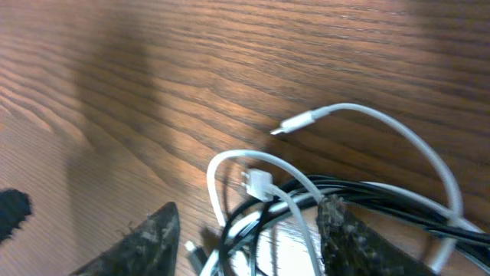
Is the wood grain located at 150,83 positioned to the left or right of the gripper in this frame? left
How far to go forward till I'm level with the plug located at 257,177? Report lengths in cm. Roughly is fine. 5
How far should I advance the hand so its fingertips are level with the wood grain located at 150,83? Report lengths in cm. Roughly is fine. 11
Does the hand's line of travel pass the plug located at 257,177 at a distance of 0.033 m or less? Yes.
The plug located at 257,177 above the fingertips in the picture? Yes.
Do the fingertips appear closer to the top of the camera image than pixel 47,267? Yes.
